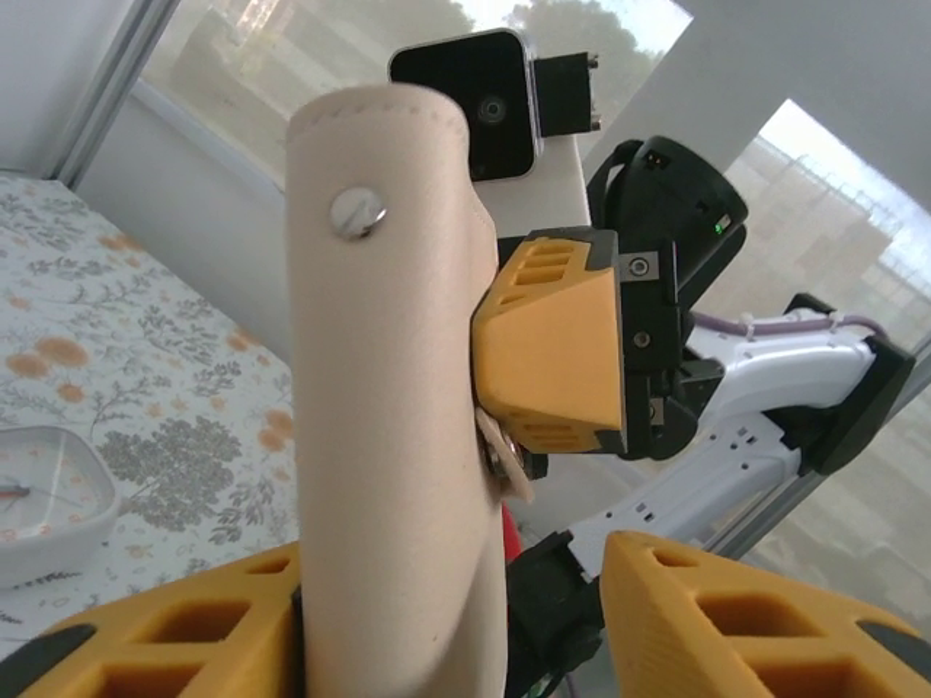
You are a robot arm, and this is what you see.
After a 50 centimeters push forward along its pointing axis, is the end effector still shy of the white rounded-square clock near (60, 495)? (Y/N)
N
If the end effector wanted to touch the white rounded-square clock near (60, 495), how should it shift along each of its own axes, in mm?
Move the gripper 248 millimeters left, 157 millimeters down and 202 millimeters forward.
